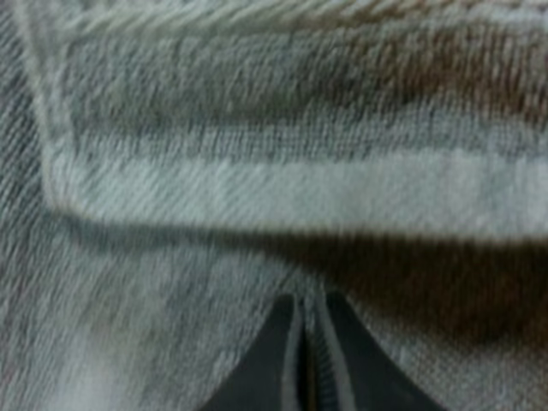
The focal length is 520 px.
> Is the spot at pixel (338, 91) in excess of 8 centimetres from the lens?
Yep.
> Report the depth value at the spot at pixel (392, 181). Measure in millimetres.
146 millimetres.
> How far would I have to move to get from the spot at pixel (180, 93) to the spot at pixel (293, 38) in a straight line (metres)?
0.04 metres.
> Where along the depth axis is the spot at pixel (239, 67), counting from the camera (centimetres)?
15 centimetres.
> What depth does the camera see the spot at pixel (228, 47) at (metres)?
0.15 metres.
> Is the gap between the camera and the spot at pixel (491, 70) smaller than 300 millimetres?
Yep.
